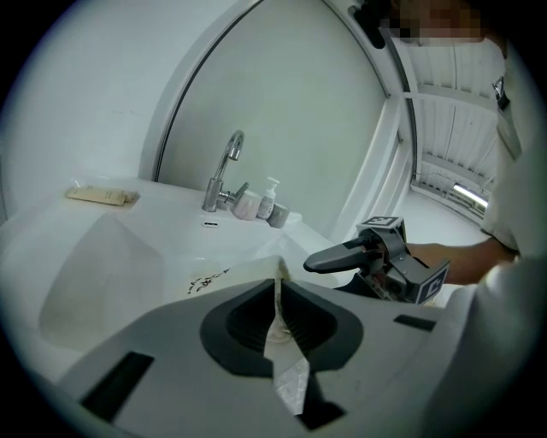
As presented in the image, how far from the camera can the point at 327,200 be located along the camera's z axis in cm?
110.9

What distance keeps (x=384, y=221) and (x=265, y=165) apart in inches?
23.90

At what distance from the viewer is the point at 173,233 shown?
12.30 inches

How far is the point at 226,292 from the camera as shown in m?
0.077

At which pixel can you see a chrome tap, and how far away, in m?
[212, 195], 0.385 m

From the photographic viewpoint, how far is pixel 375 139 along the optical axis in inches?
43.36

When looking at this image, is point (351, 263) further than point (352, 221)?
No

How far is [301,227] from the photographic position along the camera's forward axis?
67.7cm

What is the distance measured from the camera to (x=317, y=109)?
651 mm

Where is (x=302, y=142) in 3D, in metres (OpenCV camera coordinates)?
(0.159, -0.458, 0.711)

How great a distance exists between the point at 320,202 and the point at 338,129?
59.9 cm

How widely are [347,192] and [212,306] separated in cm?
147.0

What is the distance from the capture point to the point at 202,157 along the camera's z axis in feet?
1.601

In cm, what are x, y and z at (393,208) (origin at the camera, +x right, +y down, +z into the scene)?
(256.7, -20.6, 223.7)

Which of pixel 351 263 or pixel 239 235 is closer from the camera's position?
pixel 351 263

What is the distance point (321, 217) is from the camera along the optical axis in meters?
1.171

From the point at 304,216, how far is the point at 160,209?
92.1 centimetres

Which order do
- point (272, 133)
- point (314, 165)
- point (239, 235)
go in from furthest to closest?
point (314, 165) > point (272, 133) > point (239, 235)
